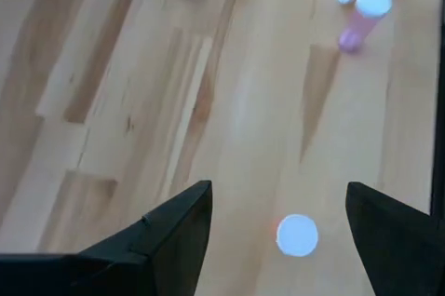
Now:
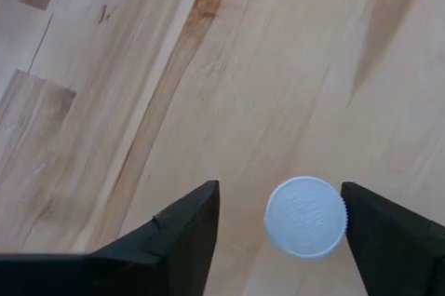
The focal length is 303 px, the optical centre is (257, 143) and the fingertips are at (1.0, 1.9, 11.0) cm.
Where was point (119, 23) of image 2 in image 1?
[142, 130]
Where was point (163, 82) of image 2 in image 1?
[179, 169]
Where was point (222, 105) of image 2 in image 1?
[222, 177]
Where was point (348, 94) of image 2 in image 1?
[298, 162]
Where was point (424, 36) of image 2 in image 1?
[337, 118]
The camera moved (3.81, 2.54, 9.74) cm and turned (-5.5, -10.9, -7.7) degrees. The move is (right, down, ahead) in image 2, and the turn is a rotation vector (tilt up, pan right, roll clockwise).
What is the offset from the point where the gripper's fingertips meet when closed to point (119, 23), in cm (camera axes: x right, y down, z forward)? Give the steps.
Same point in image 1: (142, 130)
Lens distortion: small
Corrected for the turn = (142, 130) rotated by (5.5, 10.9, 7.7) degrees = (208, 91)
Disparity in x = 208 − 119 = 89 px
Pixels from centre = 208 − 257 = -49 px
Depth = (focal length × move right − pixels from centre × move ahead) ÷ disparity = (303 × 3.81 − (-49) × 9.74) ÷ 89 = (1154.43 − (-477.26)) ÷ 89 = 1631.69 ÷ 89 = 18.3 cm
Right of the camera ≈ -8.5 cm
Down from the camera ≈ -7.3 cm
From the fingertips = (right, down, depth) − fingertips = (-8.5, -7.3, 18.3) − (1.0, 1.9, 11.0) = (-9.5, -9.2, 7.3) cm
Is that point where the fingertips would close? no
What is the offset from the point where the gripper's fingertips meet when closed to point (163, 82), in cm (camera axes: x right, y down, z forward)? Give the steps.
Same point in image 1: (179, 169)
Lens distortion: small
Corrected for the turn = (179, 169) rotated by (5.5, 10.9, 7.7) degrees = (238, 133)
Disparity in x = 238 − 163 = 75 px
Pixels from centre = 238 − 257 = -19 px
Depth = (focal length × move right − pixels from centre × move ahead) ÷ disparity = (303 × 3.81 − (-19) × 9.74) ÷ 75 = (1154.43 − (-185.06)) ÷ 75 = 1339.49 ÷ 75 = 17.9 cm
Right of the camera = (x − centre x) × depth ÷ focal length = (163 − 257) × 17.9 ÷ 303 = -5.6 cm
Down from the camera = (y − centre y) × depth ÷ focal length = (82 − 143) × 17.9 ÷ 303 = -3.6 cm
From the fingertips = (right, down, depth) − fingertips = (-5.6, -3.6, 17.9) − (1.0, 1.9, 11.0) = (-6.6, -5.5, 6.9) cm
Is that point where the fingertips would close? no
